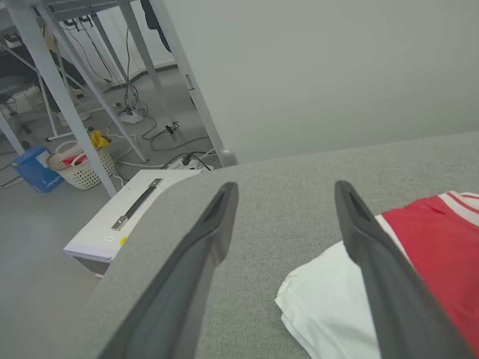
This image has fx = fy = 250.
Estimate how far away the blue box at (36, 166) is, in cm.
116.8
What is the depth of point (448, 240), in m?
0.215
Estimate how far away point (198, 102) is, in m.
0.595
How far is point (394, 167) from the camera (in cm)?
31.7
